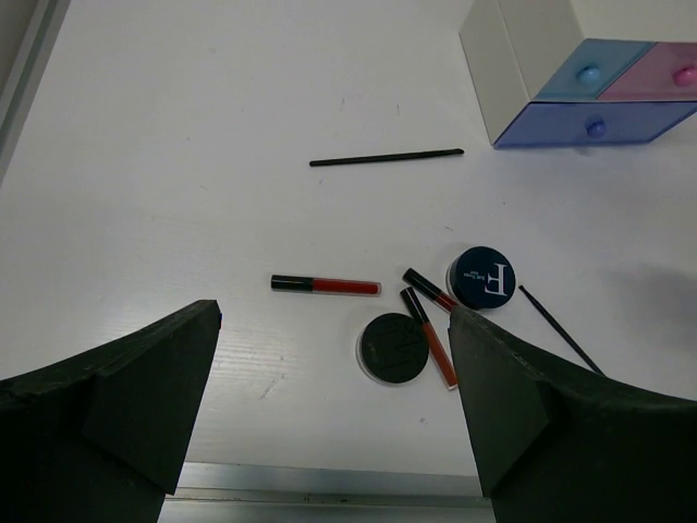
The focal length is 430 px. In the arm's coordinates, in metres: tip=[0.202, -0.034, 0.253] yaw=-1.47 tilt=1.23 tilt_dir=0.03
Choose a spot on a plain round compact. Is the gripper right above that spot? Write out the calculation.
Plain round compact: pixel (393, 343)
Spot straight below the gripper: (287, 375)
Error right in the image ≈ 0.089 m
Error up in the image ≈ 0.027 m
Image right, in the arm's axes = (cos(yaw), sin(yaw)) = (cos(-1.47), sin(-1.47)) = (0.101, -0.995)
Image up, in the arm's axes = (-sin(yaw), cos(yaw)) = (0.995, 0.101)
Move = error right · image right + error up · image up = 0.089 · (0.101, -0.995) + 0.027 · (0.995, 0.101) = (0.036, -0.086) m
New position = tip + move = (0.202, -0.034) + (0.036, -0.086) = (0.238, -0.120) m
Length of the move = √(0.036² + (-0.086)²) = 0.093 m
Lined up (within 0.02 m)? 0.093 ≥ 0.02, so no
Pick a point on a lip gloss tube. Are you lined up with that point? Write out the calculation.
Lip gloss tube: pixel (407, 294)
Spot straight below the gripper: (287, 375)
Error right in the image ≈ 0.109 m
Error up in the image ≈ 0.077 m
Image right, in the arm's axes = (cos(yaw), sin(yaw)) = (cos(-1.47), sin(-1.47)) = (0.101, -0.995)
Image up, in the arm's axes = (-sin(yaw), cos(yaw)) = (0.995, 0.101)
Move = error right · image right + error up · image up = 0.109 · (0.101, -0.995) + 0.077 · (0.995, 0.101) = (0.088, -0.101) m
New position = tip + move = (0.202, -0.034) + (0.088, -0.101) = (0.290, -0.135) m
Length of the move = √(0.088² + (-0.101)²) = 0.134 m
Lined up (within 0.02 m)? 0.134 ≥ 0.02, so no
